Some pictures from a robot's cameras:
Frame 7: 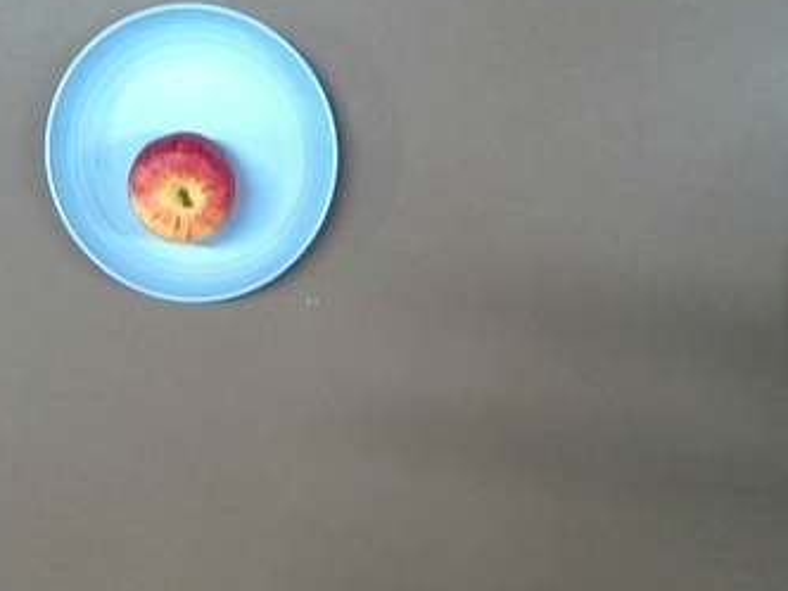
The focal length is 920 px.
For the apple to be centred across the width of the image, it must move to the right.
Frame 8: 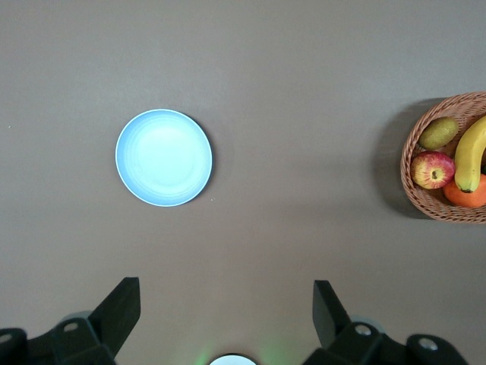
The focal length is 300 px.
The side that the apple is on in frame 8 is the right.
